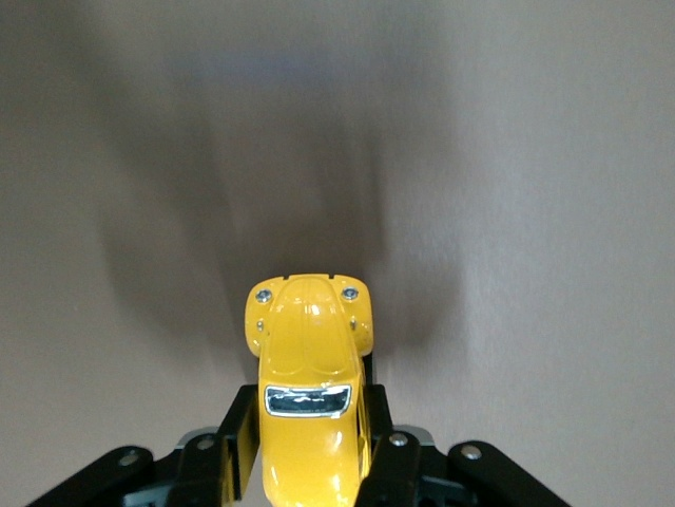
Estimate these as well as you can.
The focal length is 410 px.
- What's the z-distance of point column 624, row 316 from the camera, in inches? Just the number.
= 6.1
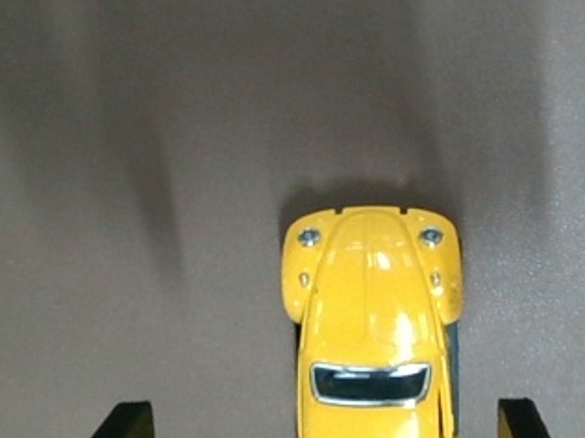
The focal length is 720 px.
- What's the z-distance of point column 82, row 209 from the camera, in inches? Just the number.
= 8.1
